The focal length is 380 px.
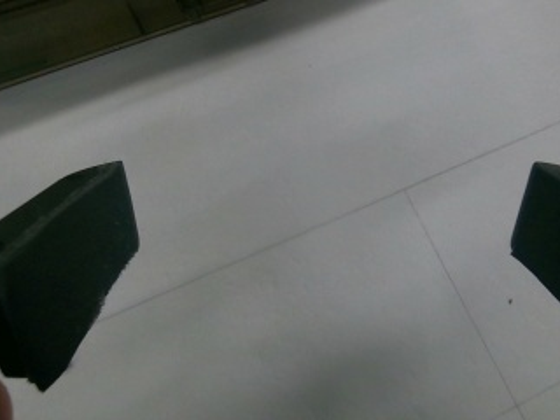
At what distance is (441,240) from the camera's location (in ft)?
0.502

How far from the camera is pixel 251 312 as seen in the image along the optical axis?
14.8cm

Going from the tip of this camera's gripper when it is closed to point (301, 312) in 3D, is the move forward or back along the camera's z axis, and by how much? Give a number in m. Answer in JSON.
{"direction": "forward", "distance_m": 0.040}

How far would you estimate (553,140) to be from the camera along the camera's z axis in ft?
0.533

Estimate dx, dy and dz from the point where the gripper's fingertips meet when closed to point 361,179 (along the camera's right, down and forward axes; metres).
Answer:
(0.024, -0.008, 0.052)

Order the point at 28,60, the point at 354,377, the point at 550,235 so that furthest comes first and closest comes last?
the point at 28,60 > the point at 354,377 > the point at 550,235

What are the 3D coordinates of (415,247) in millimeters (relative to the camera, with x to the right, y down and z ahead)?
(55, 15, 152)

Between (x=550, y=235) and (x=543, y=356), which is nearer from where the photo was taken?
(x=550, y=235)

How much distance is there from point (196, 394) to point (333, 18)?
173mm

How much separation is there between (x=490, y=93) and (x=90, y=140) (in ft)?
0.586

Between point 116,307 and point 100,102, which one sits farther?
point 100,102

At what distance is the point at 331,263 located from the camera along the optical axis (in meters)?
0.152

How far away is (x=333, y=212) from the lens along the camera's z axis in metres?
0.156

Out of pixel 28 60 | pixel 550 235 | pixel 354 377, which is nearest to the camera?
pixel 550 235

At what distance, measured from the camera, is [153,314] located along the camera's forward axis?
0.148 metres

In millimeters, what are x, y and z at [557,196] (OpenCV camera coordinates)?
(56, -3, 73)

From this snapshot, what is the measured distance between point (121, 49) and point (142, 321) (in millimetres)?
120

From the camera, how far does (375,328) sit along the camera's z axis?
14.5 centimetres

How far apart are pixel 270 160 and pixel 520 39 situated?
0.134 meters

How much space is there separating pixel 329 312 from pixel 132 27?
0.478 ft

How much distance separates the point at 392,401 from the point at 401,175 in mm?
89

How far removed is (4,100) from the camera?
0.555ft

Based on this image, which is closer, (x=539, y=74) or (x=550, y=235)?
(x=550, y=235)

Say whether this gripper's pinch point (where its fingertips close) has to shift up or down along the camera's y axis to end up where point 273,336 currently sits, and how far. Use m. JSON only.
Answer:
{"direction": "down", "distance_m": 0.053}

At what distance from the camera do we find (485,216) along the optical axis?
0.509ft

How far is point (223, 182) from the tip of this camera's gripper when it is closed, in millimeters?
63

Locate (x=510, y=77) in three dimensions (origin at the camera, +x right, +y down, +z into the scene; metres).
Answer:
(0.107, -0.061, 0.170)
